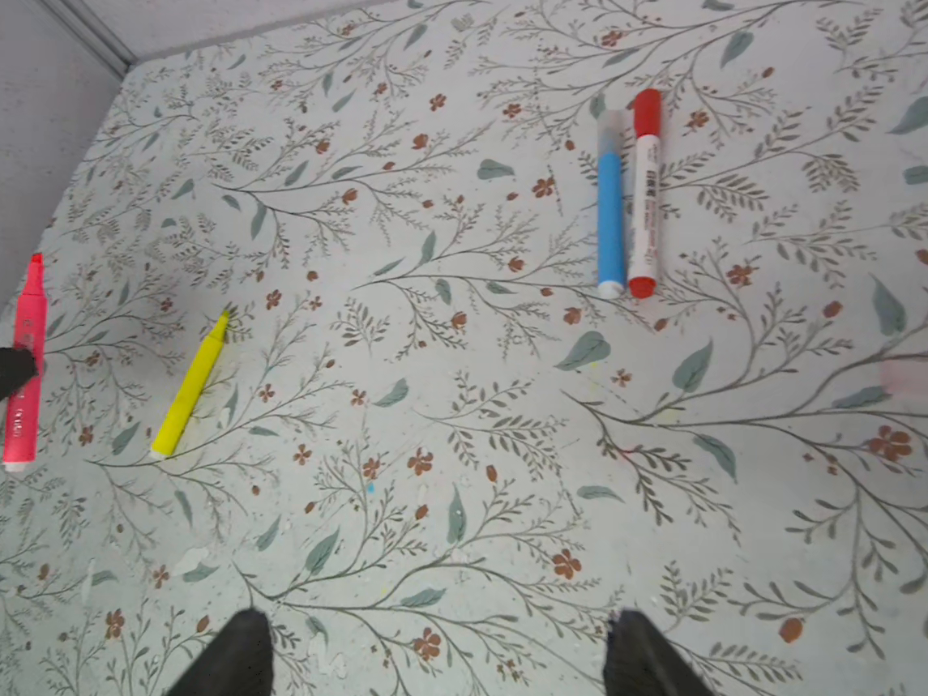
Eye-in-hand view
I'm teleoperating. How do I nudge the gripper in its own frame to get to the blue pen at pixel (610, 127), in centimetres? 12.4 cm to the right, 3.6 cm up, 33.8 cm forward.
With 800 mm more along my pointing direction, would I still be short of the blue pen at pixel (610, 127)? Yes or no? No.
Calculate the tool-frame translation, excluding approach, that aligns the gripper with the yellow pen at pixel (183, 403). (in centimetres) 20.2 cm to the left, 15.7 cm down.
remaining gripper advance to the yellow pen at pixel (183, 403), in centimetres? 30.5 cm.
